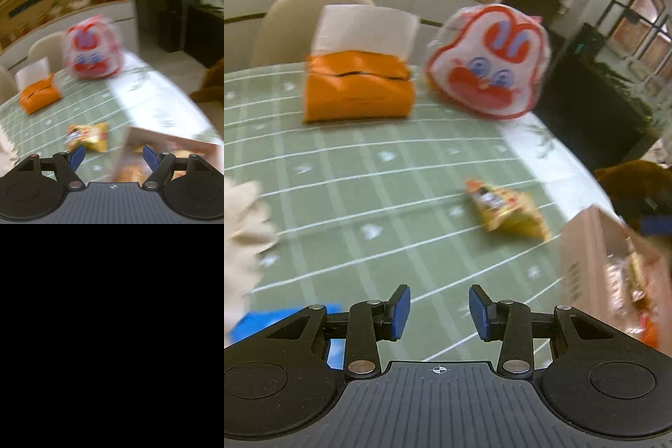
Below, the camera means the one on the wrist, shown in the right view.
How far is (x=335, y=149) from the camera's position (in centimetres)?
27.5

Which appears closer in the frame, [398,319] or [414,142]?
[398,319]

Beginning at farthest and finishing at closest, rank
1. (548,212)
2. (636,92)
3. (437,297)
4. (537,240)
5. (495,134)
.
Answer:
1. (636,92)
2. (495,134)
3. (548,212)
4. (537,240)
5. (437,297)

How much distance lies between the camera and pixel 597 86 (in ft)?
5.213

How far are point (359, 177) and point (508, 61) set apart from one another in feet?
1.014

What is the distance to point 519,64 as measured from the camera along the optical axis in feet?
1.223

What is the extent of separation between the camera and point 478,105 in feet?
1.399

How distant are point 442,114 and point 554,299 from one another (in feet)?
1.047

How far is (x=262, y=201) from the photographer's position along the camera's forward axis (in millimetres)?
204

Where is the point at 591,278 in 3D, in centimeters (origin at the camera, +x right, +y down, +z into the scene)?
(15.3, 5.8, 24.6)

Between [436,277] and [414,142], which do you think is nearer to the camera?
[436,277]

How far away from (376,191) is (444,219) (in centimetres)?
7.7

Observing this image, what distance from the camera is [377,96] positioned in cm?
30.4

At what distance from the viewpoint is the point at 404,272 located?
8.92 inches

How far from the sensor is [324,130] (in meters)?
0.285

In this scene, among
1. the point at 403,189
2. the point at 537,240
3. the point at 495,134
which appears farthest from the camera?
the point at 495,134

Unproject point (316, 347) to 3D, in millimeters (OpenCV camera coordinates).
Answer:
(-41, 39, 69)

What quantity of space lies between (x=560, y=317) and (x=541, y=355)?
17.7 cm

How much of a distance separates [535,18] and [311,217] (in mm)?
467

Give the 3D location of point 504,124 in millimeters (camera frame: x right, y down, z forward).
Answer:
(108, -188, 465)

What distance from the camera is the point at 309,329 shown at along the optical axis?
7.3cm

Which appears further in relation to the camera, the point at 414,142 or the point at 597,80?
the point at 597,80

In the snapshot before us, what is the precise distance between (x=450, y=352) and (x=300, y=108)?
0.346 meters
